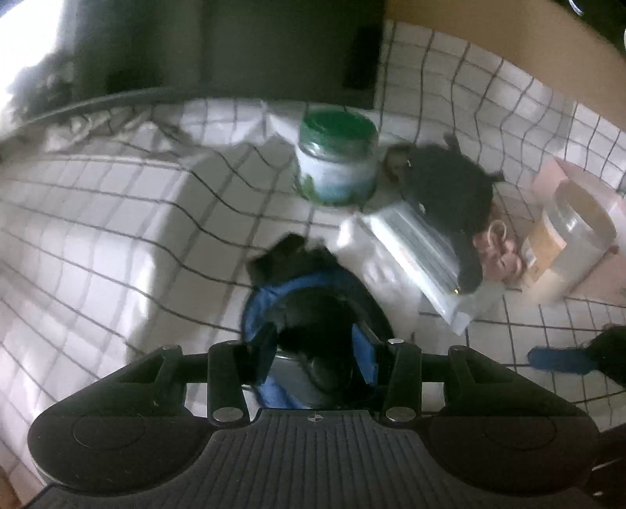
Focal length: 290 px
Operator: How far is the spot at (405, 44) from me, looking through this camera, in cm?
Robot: Its depth is about 28.9 cm.
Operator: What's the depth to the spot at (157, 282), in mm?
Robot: Estimated at 199 mm.
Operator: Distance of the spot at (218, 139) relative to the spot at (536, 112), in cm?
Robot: That's roughly 44.9 cm.
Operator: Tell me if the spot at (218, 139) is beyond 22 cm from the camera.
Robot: Yes
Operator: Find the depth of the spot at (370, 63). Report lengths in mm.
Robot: Maybe 228 mm.
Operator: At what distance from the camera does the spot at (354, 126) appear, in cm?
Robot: The spot at (354, 126) sits about 24.5 cm away.
